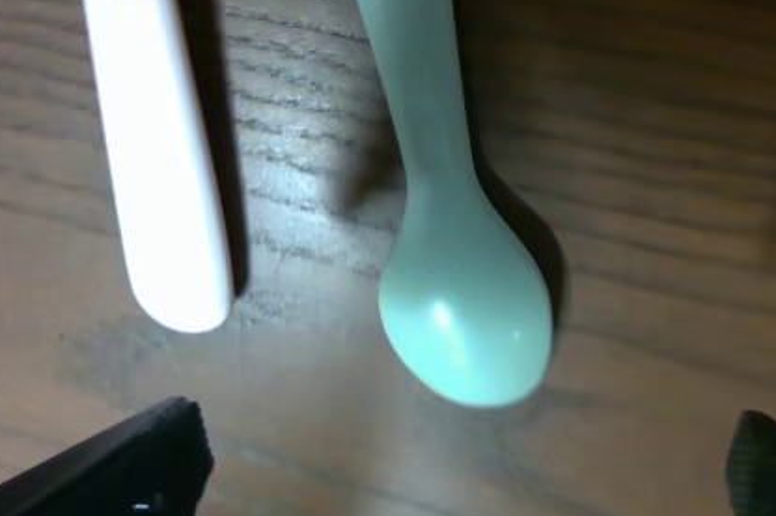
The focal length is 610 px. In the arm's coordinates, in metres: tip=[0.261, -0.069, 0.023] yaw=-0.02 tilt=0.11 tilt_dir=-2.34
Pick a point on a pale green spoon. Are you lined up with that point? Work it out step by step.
Pale green spoon: pixel (467, 310)
Where the gripper would land: (469, 340)
Error right in the image ≈ -0.001 m
Error up in the image ≈ 0.007 m
Image right, in the arm's axes = (cos(yaw), sin(yaw)) = (cos(-0.02), sin(-0.02)) = (1.000, -0.020)
Image up, in the arm's axes = (-sin(yaw), cos(yaw)) = (0.020, 1.000)
Move = error right × image right + error up × image up = -0.001 × (1.000, -0.020) + 0.007 × (0.020, 1.000) = (-0.001, 0.007) m
Target = tip + move = (0.261, -0.069) + (-0.001, 0.007) = (0.260, -0.062) m
Length of the move = √((-0.001)² + 0.007²) = 0.007 m
Lined up (within 0.02 m)? 0.007 < 0.02, so yes
